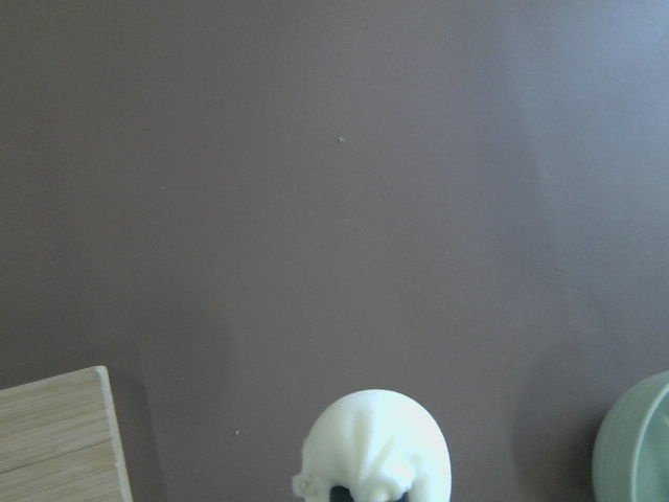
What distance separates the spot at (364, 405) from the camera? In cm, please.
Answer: The camera sees the spot at (364, 405) at a depth of 15.2 cm.
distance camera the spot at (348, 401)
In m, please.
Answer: The spot at (348, 401) appears at a camera distance of 0.156 m.
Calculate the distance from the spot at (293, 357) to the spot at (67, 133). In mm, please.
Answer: A straight line from the spot at (293, 357) to the spot at (67, 133) would be 167 mm long.
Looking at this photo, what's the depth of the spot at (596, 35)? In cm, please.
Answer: Seen from the camera, the spot at (596, 35) lies at a depth of 37.2 cm.
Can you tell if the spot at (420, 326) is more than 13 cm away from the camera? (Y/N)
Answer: Y
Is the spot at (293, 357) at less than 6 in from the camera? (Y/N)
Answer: N
